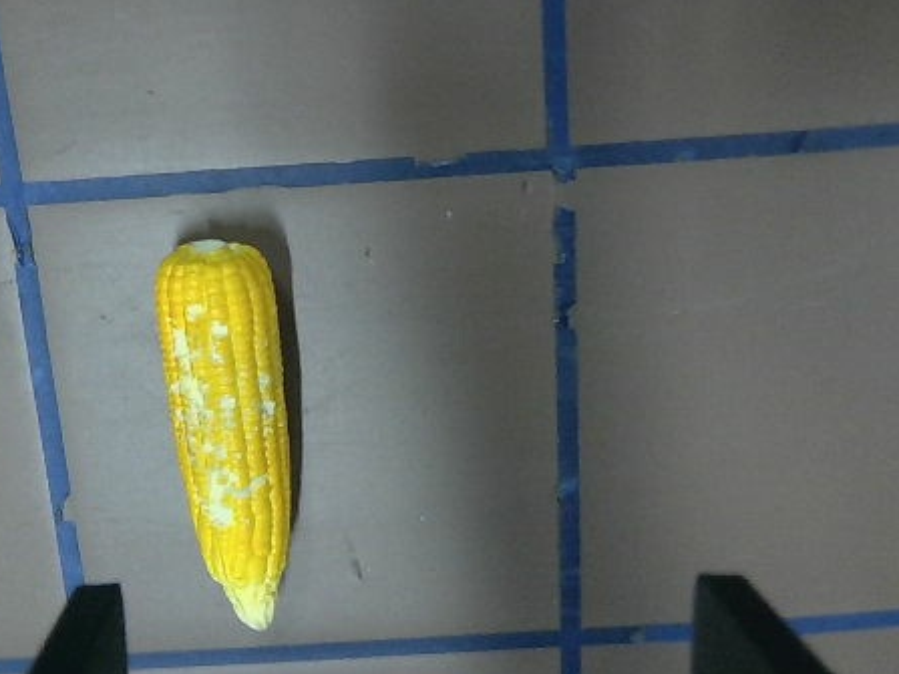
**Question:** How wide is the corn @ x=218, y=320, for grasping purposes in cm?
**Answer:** 4.6 cm.

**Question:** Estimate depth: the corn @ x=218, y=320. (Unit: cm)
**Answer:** 36.8 cm.

